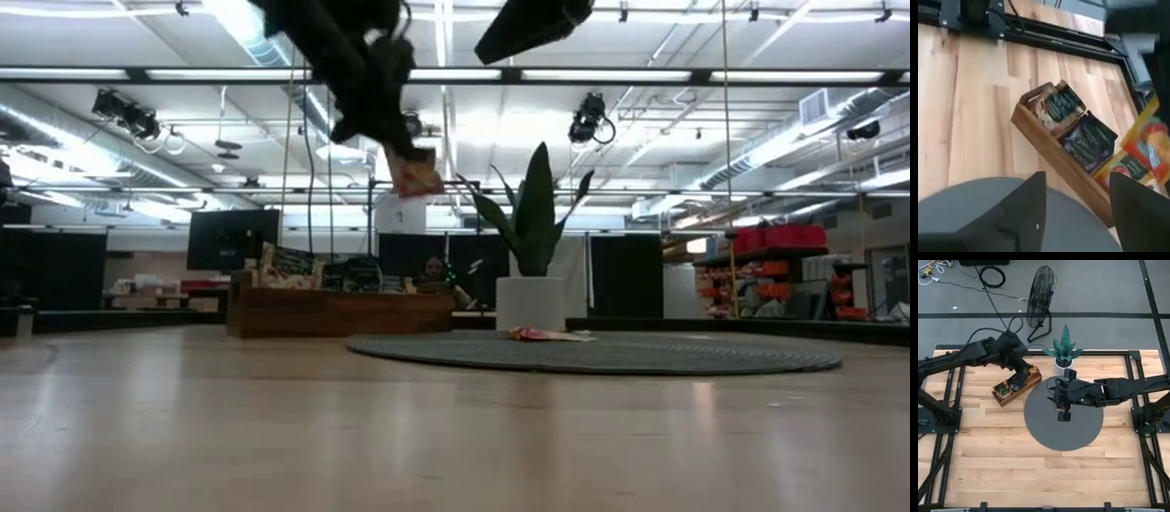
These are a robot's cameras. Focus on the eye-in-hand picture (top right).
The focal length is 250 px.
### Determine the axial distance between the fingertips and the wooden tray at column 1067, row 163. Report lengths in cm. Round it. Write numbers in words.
twenty-five centimetres

